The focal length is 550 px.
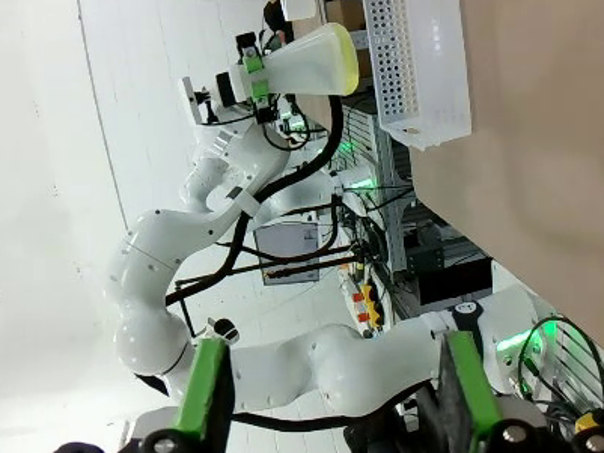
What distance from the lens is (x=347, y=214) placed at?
2.178 m

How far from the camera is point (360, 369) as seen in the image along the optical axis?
83.9 cm

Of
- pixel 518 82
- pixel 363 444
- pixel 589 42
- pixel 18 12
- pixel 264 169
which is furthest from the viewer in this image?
pixel 18 12

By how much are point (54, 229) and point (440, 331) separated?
13.133 feet

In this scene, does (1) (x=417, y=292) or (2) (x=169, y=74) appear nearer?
(1) (x=417, y=292)

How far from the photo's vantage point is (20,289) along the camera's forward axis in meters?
4.261

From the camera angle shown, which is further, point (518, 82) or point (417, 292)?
point (417, 292)

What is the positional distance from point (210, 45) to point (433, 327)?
3.587 m

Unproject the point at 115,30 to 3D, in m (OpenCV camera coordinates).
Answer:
(-1.411, -1.467, 3.780)

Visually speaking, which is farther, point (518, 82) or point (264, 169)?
point (264, 169)

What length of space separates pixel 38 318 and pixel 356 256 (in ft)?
11.088

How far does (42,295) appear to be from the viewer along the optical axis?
4329mm

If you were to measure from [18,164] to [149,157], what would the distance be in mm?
1083

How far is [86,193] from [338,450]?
8.920ft

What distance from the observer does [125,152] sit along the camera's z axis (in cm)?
410.2

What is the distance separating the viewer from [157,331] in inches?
32.10

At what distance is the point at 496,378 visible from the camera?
87.4 cm

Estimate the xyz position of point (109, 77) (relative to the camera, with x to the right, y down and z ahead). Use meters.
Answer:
(-1.468, -1.127, 3.884)

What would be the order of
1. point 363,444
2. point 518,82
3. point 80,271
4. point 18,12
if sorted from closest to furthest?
point 518,82, point 363,444, point 18,12, point 80,271

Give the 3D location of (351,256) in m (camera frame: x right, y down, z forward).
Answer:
(0.209, 0.127, 2.298)

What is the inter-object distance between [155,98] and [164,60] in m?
0.297

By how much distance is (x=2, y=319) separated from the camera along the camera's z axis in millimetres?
4306

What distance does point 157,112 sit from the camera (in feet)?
13.312
